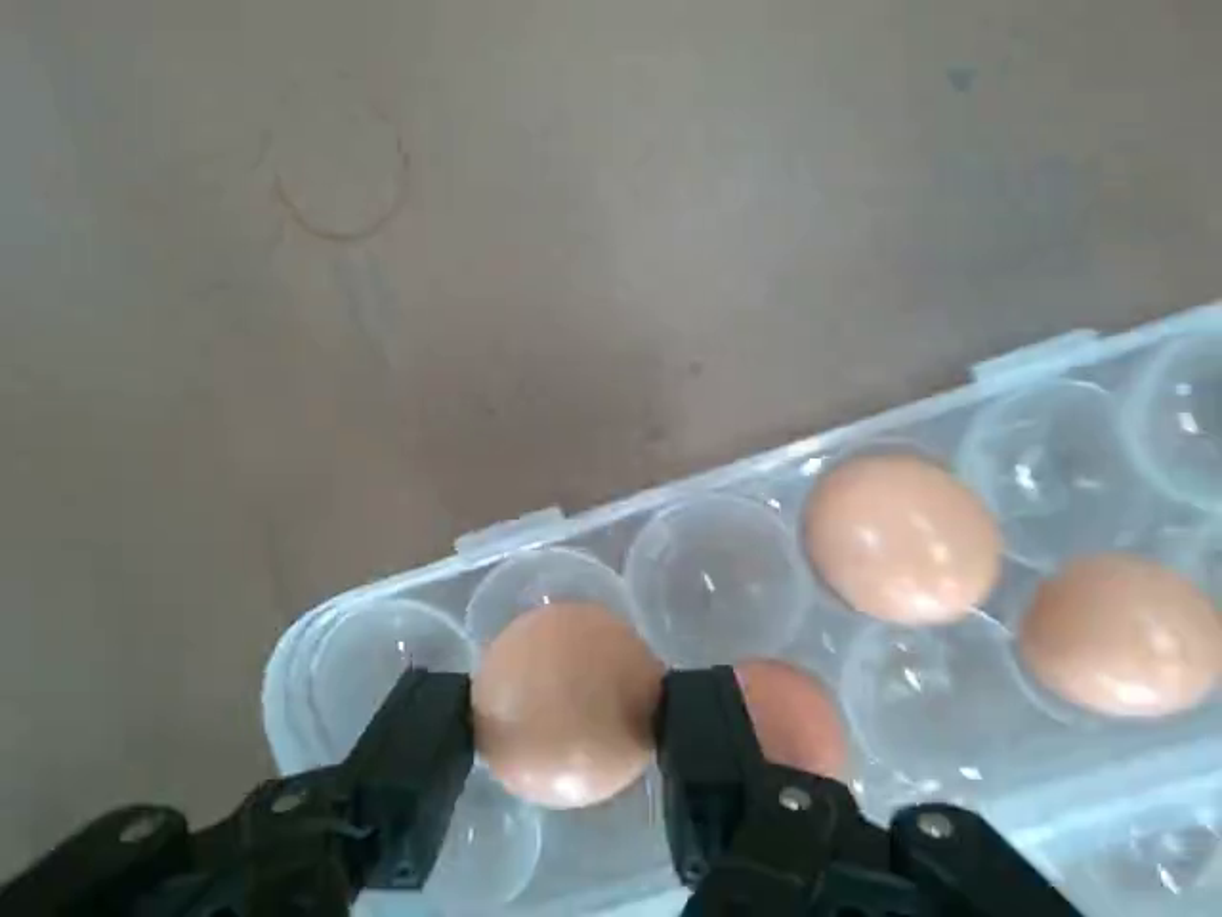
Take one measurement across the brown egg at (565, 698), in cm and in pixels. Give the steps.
Physical span ~ 3.4 cm
Opposite edges: (559, 807), (571, 603)
Apparent span = sqrt((571 - 559)**2 + (807 - 603)**2) = 204 px
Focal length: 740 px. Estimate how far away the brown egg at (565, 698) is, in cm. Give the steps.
Depth = focal length * physical span / apparent span = 740 * 3.4 / 204 = 12.3 cm
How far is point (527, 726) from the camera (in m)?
0.122
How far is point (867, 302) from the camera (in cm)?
22.1
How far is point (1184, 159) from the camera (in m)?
0.213
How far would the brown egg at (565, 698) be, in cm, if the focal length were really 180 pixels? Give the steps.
Depth = focal length * physical span / apparent span = 180 * 3.4 / 204 = 3.0 cm
